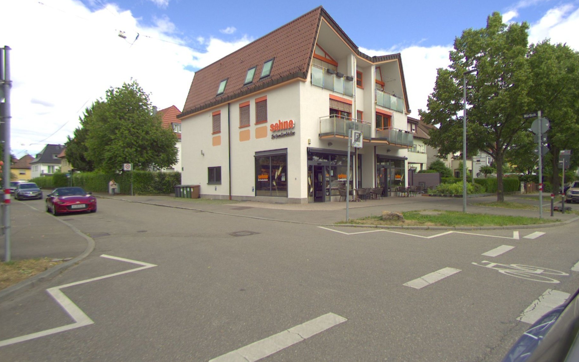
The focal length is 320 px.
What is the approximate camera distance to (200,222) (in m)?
11.2

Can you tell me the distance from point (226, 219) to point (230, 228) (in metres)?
2.51

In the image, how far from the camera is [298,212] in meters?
13.6

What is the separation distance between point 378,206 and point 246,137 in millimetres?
9880

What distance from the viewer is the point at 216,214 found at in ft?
45.7

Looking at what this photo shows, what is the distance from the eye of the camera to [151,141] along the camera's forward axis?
3371 centimetres

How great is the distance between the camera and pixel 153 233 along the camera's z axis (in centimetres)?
883

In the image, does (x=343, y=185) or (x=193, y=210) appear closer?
(x=193, y=210)

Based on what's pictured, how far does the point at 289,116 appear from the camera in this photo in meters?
18.1

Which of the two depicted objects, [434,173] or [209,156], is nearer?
[209,156]

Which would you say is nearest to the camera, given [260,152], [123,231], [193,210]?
[123,231]

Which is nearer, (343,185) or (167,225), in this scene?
(167,225)

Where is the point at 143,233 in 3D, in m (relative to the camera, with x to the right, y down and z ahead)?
(-4.12, 1.42, 8.83)

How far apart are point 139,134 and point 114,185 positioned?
527 centimetres

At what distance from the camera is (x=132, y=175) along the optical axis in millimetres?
28623

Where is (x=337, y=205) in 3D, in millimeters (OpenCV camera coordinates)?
(2370, 1182, 15895)

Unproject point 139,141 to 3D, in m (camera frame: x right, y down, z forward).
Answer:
(-14.24, -3.57, 29.52)

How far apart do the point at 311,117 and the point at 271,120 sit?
8.60 feet

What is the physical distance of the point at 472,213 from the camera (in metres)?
13.0

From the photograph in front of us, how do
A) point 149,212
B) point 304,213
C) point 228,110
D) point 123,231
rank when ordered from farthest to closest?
point 228,110, point 149,212, point 304,213, point 123,231

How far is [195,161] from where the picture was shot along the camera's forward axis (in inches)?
1019

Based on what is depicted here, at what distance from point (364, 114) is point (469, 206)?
32.0 ft

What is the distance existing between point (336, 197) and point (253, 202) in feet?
16.7
